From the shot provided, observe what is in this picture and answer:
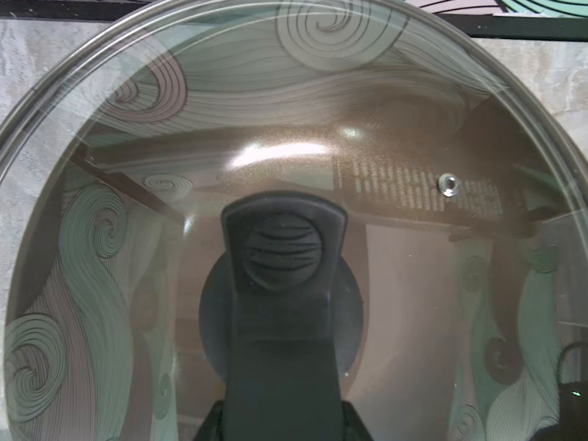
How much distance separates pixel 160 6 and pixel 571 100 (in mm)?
332

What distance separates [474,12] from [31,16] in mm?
417

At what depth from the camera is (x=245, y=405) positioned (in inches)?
3.11

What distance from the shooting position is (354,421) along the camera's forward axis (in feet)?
0.265

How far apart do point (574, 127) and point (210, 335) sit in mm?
338

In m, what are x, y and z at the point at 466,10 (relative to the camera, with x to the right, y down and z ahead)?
(0.164, -0.187, 0.315)

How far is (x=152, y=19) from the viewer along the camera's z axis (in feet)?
0.496

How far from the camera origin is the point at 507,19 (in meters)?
0.308

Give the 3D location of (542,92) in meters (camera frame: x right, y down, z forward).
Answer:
(0.215, -0.104, 0.287)

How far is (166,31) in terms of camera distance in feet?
0.510

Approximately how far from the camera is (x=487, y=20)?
30.8cm

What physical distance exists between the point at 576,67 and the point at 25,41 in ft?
1.624

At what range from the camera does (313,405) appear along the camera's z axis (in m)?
0.079

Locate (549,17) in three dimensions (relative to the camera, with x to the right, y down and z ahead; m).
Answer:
(0.236, -0.175, 0.309)

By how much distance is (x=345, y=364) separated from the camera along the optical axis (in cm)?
9.3

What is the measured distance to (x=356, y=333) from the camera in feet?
0.324
